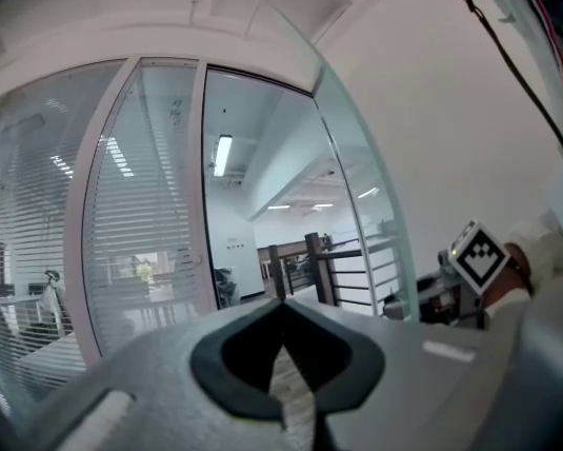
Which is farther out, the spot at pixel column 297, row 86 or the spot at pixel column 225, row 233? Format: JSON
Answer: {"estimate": "spot at pixel column 225, row 233"}
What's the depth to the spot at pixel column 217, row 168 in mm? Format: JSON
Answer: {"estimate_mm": 2584}
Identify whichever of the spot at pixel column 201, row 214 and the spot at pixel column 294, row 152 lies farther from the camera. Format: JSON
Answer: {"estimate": "spot at pixel column 294, row 152"}
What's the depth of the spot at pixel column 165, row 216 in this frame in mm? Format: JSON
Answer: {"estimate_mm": 419}
